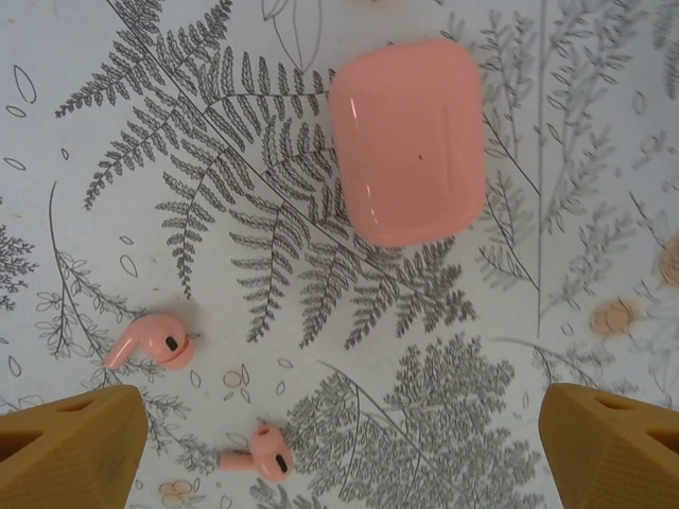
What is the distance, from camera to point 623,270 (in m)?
0.170

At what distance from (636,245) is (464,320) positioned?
7.5 centimetres

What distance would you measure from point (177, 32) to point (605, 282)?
0.593 feet

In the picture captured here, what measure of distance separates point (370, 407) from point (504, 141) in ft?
0.391

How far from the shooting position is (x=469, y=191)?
125 millimetres

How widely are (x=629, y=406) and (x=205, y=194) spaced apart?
12.4 cm

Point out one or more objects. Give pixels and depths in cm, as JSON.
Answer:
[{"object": "flowery cloth", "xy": [97, 159], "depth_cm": 12.7}]

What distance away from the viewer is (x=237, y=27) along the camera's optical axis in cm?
11.9

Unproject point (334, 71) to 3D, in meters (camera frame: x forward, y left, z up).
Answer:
(0.127, 0.002, 0.056)

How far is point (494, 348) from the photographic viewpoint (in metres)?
0.177

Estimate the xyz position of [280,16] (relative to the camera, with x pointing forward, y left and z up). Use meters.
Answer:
(0.119, 0.017, 0.068)

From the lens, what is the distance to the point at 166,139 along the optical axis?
0.419ft

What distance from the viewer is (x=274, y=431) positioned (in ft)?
0.565

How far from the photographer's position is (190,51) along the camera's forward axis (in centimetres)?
11.9

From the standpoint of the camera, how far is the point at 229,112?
0.127 meters

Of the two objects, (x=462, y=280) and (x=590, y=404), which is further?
(x=462, y=280)

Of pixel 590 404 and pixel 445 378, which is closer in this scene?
pixel 590 404

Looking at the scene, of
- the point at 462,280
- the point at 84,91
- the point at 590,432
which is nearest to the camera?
the point at 590,432
